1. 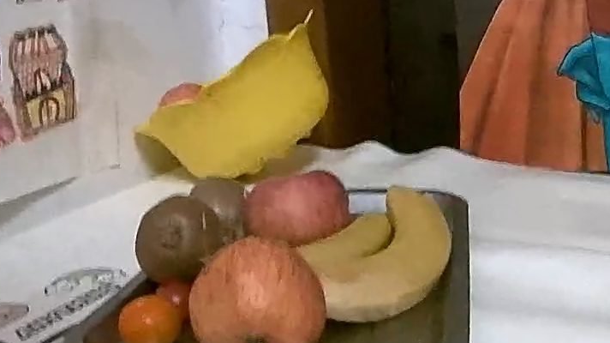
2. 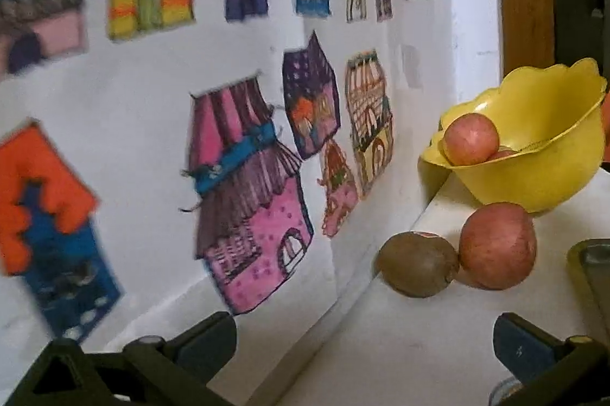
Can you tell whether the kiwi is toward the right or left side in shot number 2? right
